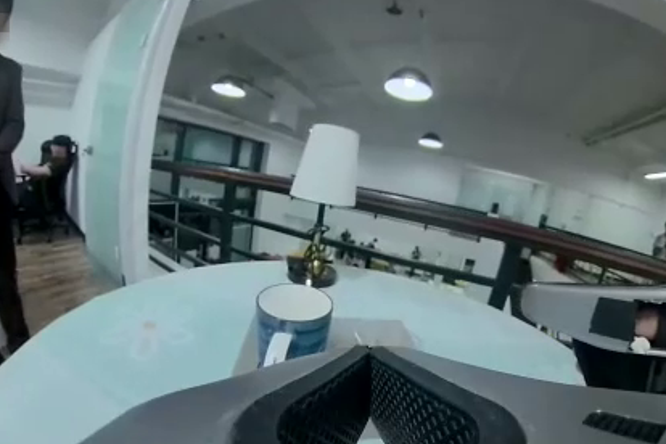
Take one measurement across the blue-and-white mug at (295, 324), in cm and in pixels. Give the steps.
True size: about 6.8 cm
Opposite edges: (256, 324), (330, 324)
Size in pixels = 330 - 256 = 74 px
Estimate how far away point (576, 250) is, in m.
0.69
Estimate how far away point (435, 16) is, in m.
2.20
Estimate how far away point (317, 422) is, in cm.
6.8
